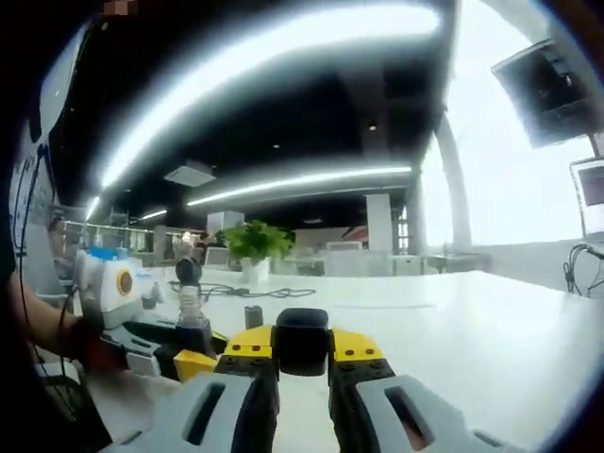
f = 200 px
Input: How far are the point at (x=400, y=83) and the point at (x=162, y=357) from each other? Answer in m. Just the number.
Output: 2.736
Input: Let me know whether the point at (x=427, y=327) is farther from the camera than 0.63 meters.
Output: no
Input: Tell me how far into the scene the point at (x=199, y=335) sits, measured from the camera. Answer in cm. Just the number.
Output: 13.4
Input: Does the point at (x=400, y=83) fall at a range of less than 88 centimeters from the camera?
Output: no
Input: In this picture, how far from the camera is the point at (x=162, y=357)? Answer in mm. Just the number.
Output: 105
